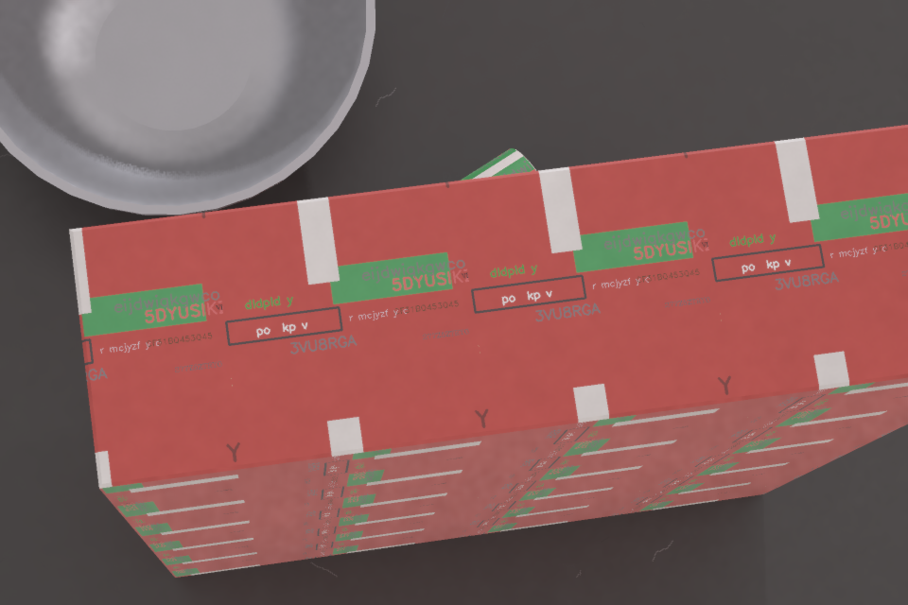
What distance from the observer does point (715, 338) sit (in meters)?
0.457

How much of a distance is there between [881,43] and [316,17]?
0.206 metres

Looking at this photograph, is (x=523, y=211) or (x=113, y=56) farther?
(x=113, y=56)

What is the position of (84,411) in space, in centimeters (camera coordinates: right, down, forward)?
(-12.6, 3.7, 72.4)

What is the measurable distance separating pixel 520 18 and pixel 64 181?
18.0cm

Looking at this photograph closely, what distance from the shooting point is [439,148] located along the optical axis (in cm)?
75.1

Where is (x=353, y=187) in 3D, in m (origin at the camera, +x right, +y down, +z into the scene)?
(-0.036, -0.041, 0.746)

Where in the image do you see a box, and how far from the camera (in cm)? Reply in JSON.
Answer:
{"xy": [496, 349], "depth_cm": 45.3}

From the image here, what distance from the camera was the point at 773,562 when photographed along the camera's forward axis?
2.399 feet

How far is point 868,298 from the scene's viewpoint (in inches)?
18.15

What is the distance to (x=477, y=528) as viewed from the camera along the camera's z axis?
2.292 ft

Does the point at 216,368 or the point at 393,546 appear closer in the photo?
the point at 216,368

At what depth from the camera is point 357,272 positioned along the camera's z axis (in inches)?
17.87

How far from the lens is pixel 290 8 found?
2.447 ft

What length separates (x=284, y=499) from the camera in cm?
51.8

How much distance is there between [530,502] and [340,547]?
0.090 metres

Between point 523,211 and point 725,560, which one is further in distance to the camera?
point 725,560

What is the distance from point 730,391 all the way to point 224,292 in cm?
11.0
